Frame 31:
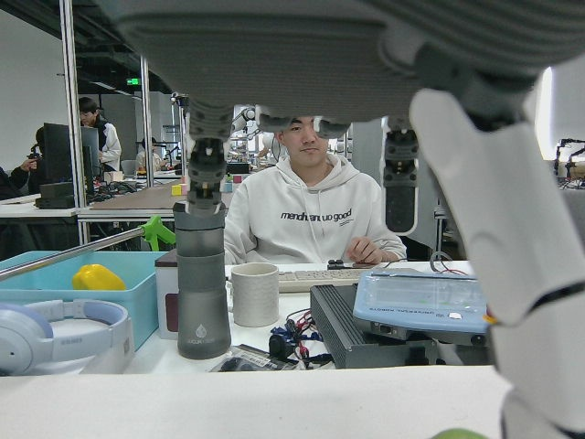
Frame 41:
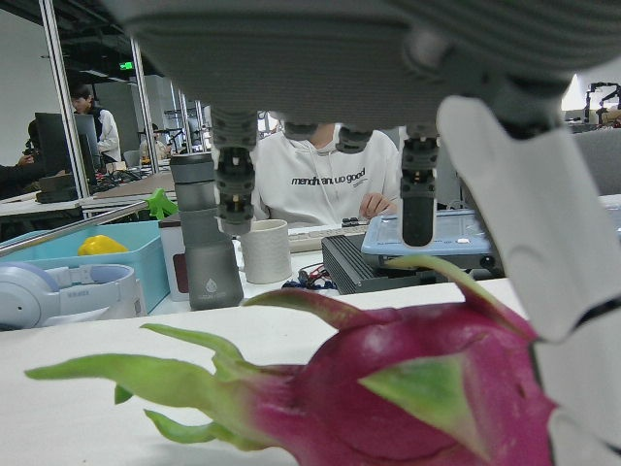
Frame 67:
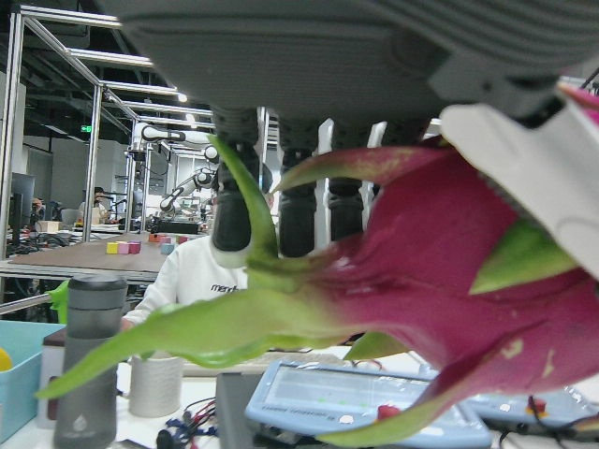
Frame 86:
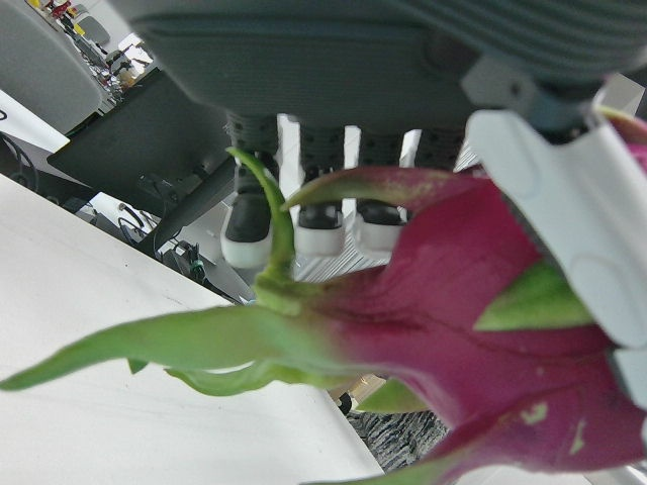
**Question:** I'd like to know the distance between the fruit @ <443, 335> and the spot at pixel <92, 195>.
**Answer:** 1023 millimeters.

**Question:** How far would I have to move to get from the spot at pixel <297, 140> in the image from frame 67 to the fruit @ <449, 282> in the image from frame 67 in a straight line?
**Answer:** 68 millimeters.

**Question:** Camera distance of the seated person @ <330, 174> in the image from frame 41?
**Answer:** 1387 millimeters.

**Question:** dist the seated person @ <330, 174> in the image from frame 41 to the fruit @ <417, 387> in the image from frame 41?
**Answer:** 1280 millimeters.

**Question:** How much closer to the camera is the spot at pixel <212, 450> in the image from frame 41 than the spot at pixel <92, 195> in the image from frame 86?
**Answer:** 728 millimeters.

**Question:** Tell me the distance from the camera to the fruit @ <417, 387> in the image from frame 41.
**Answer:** 126 millimeters.

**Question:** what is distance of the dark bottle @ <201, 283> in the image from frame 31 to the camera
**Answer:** 606 millimeters.

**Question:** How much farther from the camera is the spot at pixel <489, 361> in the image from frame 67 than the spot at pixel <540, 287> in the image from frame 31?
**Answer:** 29 millimeters.

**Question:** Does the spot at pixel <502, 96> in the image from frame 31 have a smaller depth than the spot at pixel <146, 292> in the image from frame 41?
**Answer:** Yes.

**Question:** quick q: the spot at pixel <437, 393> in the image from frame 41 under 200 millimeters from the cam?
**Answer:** Yes.

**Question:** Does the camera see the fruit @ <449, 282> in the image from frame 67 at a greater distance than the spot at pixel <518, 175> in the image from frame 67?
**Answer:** Yes.

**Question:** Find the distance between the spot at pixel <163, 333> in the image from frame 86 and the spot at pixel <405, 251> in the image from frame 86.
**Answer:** 68 millimeters.

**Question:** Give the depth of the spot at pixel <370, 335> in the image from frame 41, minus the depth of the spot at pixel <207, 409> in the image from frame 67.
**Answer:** -532 millimeters.

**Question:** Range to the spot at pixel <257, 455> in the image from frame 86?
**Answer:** 677 millimeters.

